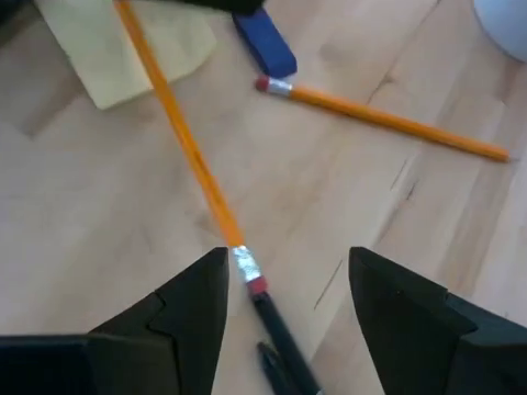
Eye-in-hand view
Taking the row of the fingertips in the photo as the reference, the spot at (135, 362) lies below it.
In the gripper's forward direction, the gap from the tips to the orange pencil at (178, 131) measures 96mm.
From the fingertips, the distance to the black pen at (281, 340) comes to 80mm.
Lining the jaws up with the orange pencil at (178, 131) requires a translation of 53mm to the left and 25mm up.
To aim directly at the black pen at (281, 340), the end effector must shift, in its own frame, down.
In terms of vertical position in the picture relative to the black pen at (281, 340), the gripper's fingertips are further up.
